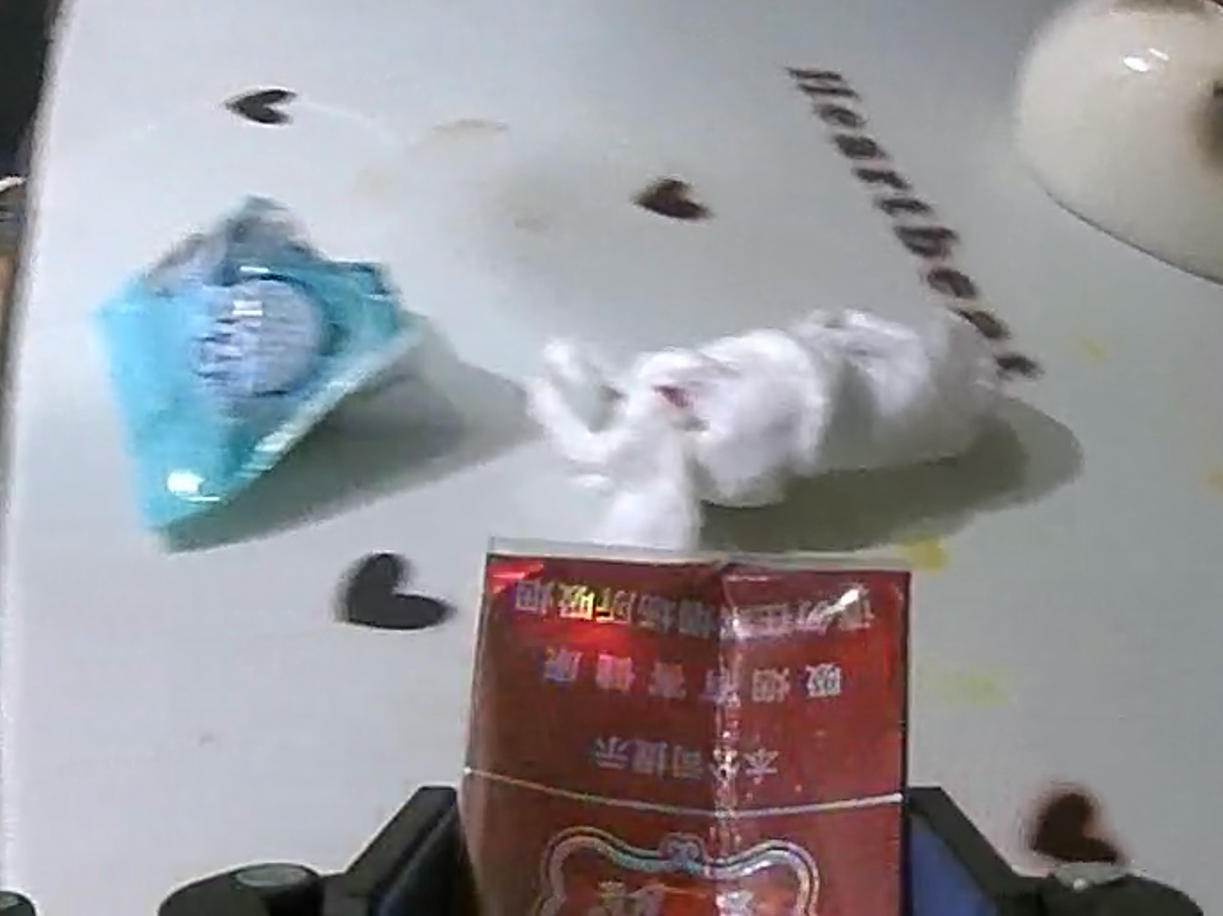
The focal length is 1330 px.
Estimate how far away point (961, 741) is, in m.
0.360
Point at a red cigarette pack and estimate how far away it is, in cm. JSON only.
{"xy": [687, 780], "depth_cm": 14.6}
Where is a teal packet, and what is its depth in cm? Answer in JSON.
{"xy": [244, 354], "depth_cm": 35.0}
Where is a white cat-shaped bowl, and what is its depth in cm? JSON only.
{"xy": [1202, 141], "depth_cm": 51.6}
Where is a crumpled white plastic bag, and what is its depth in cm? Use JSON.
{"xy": [776, 407], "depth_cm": 36.9}
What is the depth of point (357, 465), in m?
0.384
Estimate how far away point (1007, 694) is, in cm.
37.4
